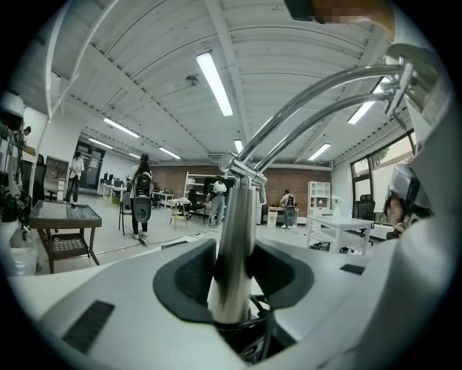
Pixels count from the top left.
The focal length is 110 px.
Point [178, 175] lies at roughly 5.12 meters from the camera.
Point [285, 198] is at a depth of 3.97 meters.
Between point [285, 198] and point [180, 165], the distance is 5.07 meters.
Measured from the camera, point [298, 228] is 3.41 meters away.
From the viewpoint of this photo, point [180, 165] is 5.19 meters away.
